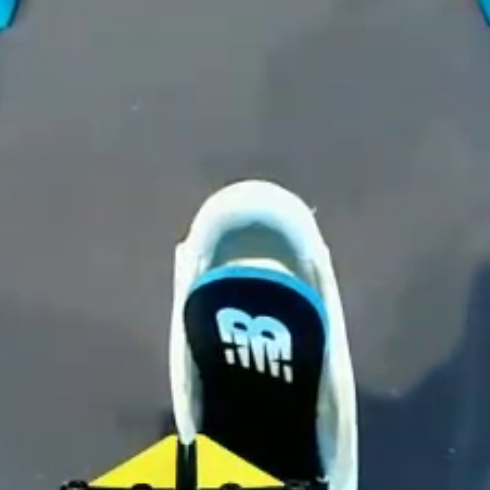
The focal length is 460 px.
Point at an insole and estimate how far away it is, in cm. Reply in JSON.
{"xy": [252, 321], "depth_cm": 15.2}
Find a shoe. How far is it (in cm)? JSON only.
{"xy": [261, 376], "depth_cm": 16.0}
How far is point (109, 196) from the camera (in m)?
0.293
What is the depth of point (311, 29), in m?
0.297
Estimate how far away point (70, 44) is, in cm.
31.5
